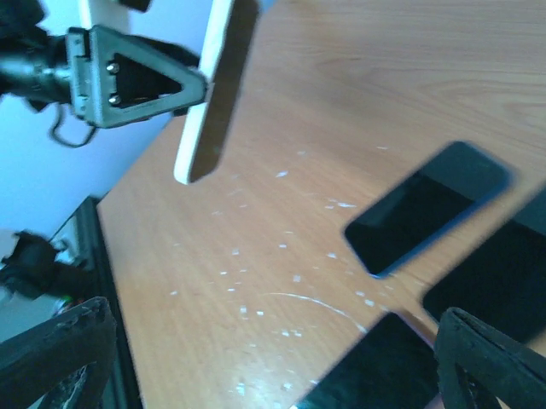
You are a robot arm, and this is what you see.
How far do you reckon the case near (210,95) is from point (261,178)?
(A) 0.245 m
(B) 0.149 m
A
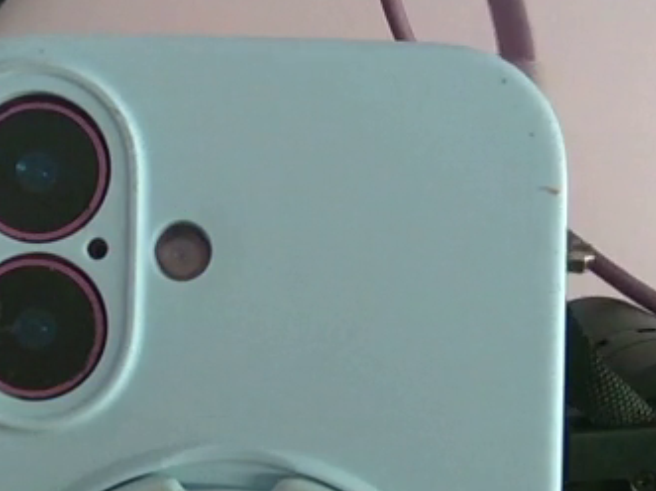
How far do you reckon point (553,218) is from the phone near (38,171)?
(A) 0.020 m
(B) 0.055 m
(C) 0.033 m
B
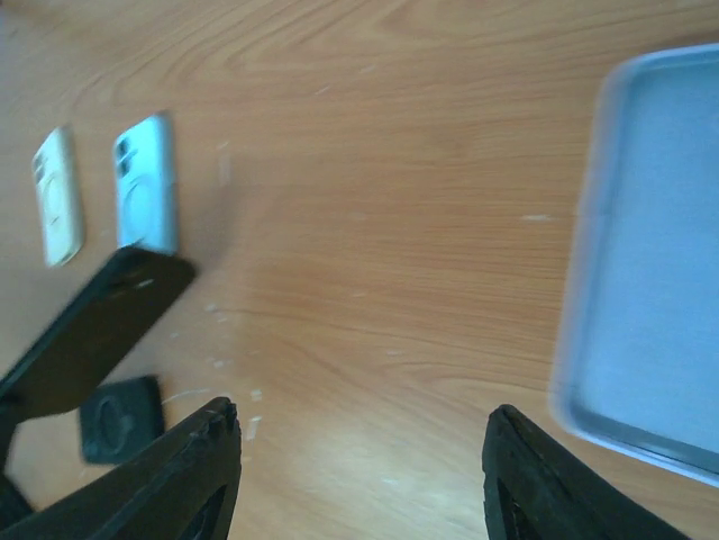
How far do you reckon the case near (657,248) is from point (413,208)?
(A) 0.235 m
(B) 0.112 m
B
